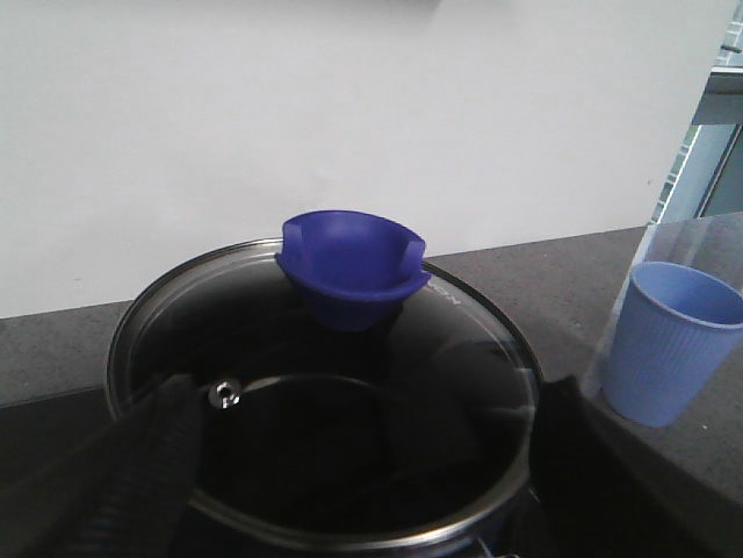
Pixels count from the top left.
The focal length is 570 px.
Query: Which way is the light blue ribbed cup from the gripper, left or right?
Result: right
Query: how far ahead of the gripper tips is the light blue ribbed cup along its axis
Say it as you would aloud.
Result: two hundred thirty-six millimetres
